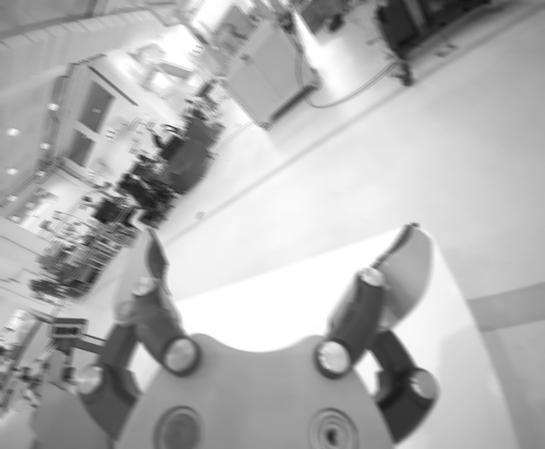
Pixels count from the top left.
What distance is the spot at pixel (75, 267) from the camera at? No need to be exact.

around 3.3 m

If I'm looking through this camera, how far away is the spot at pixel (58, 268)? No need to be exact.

around 3.2 m

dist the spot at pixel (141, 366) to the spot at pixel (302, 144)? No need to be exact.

around 1.9 m

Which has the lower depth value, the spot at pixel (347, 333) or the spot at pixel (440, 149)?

the spot at pixel (347, 333)

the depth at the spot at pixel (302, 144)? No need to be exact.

around 1.9 m

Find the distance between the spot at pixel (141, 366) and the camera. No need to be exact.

around 0.5 m

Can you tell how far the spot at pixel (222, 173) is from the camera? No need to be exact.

around 2.9 m

